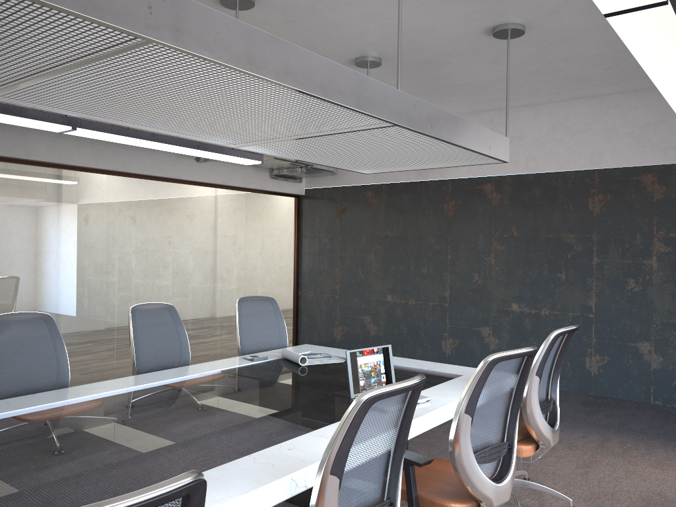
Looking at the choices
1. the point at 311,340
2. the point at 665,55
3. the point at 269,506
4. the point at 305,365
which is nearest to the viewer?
the point at 269,506

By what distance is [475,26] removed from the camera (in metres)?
4.58

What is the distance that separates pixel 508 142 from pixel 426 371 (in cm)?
193

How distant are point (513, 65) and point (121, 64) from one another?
417 cm

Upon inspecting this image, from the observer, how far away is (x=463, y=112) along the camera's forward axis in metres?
7.41

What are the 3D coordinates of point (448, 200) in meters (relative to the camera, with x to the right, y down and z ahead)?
(1.45, -0.70, 7.68)

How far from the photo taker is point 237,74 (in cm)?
246

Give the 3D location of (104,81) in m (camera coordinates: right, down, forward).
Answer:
(-1.04, -0.76, 2.60)

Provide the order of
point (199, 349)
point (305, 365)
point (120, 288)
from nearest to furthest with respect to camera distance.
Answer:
point (305, 365)
point (120, 288)
point (199, 349)

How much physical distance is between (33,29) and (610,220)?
6066 mm

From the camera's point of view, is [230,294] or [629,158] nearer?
[629,158]

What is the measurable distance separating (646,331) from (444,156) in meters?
3.44

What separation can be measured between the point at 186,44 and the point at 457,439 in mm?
1937

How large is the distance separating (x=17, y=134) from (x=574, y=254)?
238 inches

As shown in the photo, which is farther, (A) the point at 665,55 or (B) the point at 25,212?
(B) the point at 25,212

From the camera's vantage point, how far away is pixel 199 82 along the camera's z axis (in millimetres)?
2594

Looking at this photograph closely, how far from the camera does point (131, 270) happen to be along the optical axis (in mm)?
6881

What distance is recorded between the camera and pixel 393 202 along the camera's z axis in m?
8.19

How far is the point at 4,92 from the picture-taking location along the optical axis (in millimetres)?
2723

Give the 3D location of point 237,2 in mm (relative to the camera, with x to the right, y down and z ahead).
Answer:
(-705, -1759, 4099)

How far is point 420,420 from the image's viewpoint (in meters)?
2.93

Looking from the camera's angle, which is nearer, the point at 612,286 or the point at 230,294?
the point at 612,286

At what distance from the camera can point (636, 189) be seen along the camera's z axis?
20.8 ft
